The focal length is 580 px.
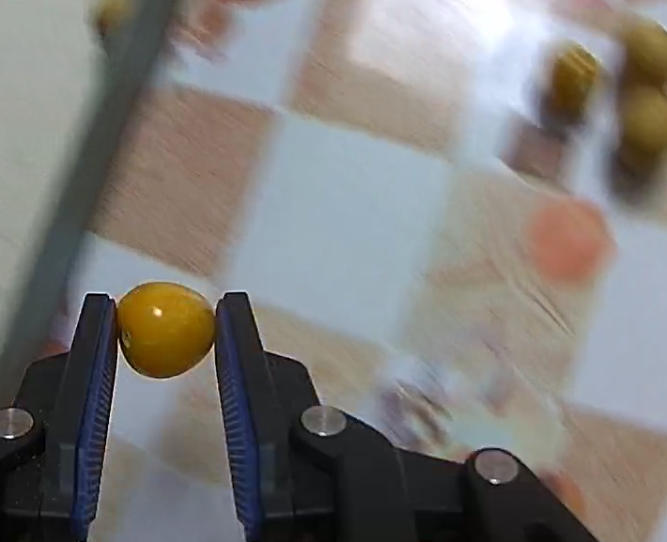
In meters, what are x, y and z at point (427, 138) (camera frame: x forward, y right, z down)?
(0.197, 0.034, -0.044)

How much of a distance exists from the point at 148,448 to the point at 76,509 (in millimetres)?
135

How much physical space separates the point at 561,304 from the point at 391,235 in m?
0.065

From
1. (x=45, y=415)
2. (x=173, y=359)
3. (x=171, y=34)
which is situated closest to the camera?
(x=45, y=415)

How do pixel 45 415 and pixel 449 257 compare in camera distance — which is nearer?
pixel 45 415

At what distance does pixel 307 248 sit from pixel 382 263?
2.6 centimetres

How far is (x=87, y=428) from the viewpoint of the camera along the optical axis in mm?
79

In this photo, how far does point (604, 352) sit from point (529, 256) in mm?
44

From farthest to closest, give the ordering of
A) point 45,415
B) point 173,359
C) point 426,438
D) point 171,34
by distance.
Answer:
1. point 171,34
2. point 426,438
3. point 173,359
4. point 45,415

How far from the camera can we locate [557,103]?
0.191 m

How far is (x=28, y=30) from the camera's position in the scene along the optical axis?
20.9 cm

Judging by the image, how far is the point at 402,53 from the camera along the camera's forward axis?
0.201 m

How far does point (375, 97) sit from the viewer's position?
0.656 feet

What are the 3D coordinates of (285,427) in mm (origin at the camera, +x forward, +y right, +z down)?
(87, -6, 24)

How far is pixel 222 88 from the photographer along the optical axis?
205 mm

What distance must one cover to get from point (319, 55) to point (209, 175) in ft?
0.198

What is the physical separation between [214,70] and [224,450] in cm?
13.9

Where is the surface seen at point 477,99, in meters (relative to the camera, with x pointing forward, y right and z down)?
(0.197, 0.054, -0.058)

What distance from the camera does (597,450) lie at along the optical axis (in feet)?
0.599

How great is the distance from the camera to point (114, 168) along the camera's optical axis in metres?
0.203

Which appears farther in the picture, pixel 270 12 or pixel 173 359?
pixel 270 12

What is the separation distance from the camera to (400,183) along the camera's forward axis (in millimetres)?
197

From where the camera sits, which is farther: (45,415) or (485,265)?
(485,265)
